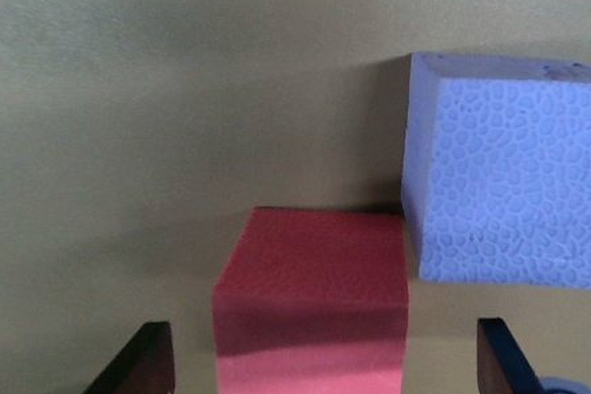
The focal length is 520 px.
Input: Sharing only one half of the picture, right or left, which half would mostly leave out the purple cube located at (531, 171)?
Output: left
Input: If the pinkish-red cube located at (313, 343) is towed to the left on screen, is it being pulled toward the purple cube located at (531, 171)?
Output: no
